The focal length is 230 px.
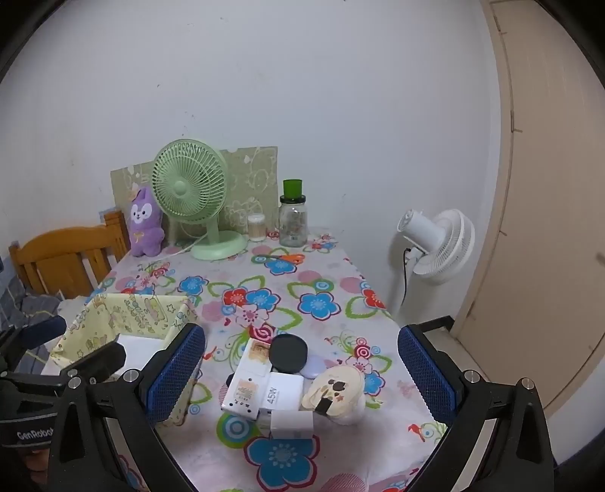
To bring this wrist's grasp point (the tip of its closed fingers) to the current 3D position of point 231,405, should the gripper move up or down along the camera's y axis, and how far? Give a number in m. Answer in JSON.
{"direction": "down", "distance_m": 0.133}

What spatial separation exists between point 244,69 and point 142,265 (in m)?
0.66

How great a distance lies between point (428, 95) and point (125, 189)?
3.740ft

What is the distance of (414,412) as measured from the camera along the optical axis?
0.23 m

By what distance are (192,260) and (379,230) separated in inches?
26.04

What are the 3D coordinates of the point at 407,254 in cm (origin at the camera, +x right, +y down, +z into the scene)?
(36.8, -1.5, 74.0)

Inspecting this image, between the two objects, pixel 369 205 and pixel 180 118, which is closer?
pixel 180 118

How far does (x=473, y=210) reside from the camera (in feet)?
2.87

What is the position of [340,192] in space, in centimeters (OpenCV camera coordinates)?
(13.7, -22.5, 75.9)

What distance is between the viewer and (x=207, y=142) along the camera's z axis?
60.8 centimetres

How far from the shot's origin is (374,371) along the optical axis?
29.6 centimetres

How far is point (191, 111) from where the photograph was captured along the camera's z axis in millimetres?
547

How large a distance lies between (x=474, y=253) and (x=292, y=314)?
1119 mm

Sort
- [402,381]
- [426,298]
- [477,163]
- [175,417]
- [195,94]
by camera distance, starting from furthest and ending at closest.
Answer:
[426,298]
[477,163]
[195,94]
[402,381]
[175,417]

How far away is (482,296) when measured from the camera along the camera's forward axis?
3.156ft

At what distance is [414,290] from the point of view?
1039 millimetres

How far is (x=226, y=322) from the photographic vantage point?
38.7 centimetres

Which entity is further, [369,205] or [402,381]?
[369,205]

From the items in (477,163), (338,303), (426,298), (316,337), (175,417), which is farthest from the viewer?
(426,298)

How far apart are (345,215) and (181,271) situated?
0.56 meters

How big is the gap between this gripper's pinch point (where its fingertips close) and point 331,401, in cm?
16.6

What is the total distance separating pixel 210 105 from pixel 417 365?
76.3cm

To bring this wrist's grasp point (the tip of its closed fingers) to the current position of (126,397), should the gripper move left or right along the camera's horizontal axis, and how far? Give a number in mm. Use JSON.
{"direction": "left", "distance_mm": 59}

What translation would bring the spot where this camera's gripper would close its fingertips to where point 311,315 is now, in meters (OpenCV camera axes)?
(0.019, 0.065, 0.280)

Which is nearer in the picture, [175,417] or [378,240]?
[175,417]

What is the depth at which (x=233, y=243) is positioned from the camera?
64.3 cm

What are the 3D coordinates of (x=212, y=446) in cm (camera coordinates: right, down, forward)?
(-10.3, 21.8, 19.1)
